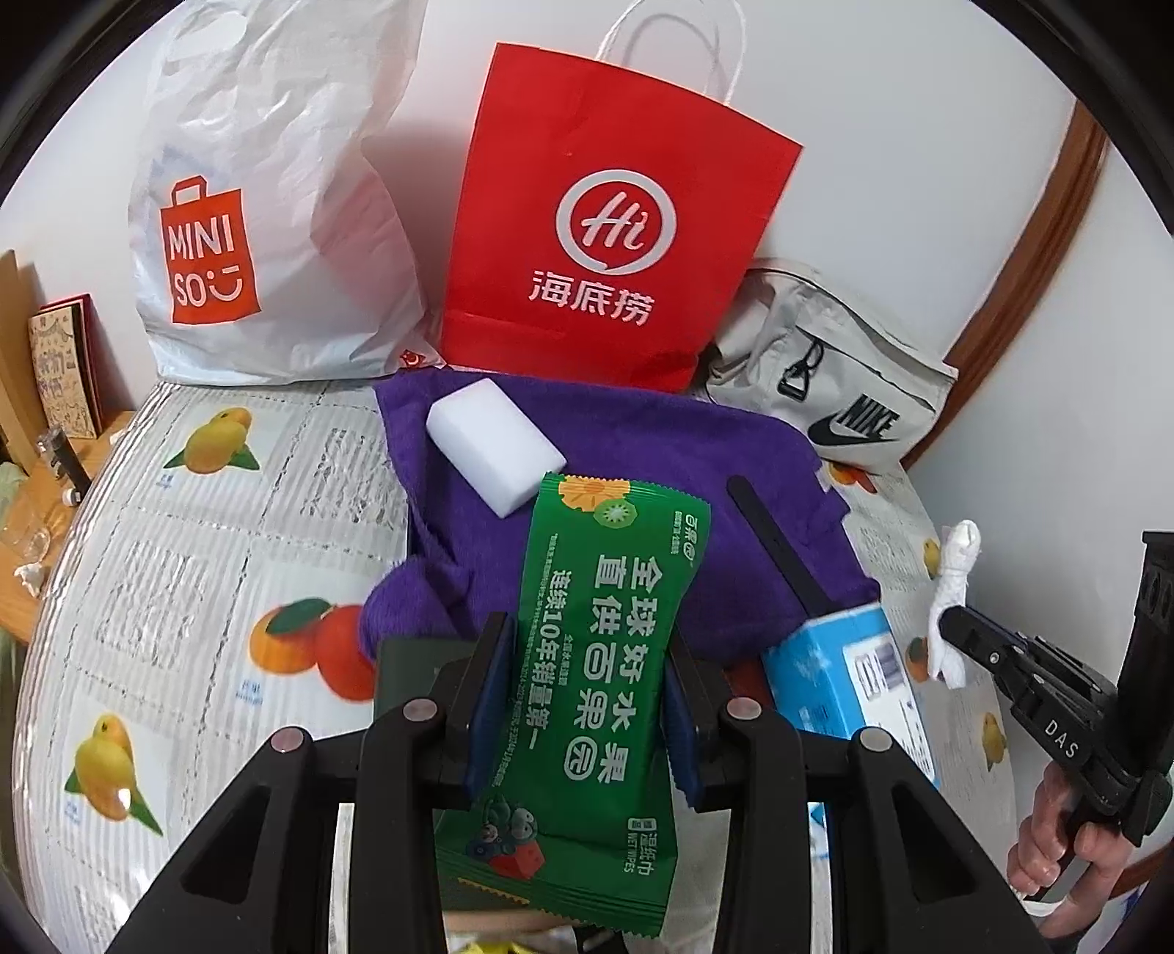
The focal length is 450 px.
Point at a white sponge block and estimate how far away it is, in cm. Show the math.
Position in the image: (478, 428)
Edge pixels: (459, 471), (523, 414)
Size in the image = √((523 − 459)² + (471 − 414)²) = 86 px
Real size ≈ 5.5 cm
Distance from the camera = focal length × real size / size in the image = 450 × 5.5 / 86 = 28.8 cm
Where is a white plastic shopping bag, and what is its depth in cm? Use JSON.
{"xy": [275, 266], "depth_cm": 19.3}
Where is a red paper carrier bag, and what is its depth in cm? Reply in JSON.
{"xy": [617, 197], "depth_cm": 25.9}
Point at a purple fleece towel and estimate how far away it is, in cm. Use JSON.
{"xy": [462, 568], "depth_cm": 24.8}
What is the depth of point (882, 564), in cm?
38.9
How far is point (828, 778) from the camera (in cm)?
6.3
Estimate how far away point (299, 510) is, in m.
0.24
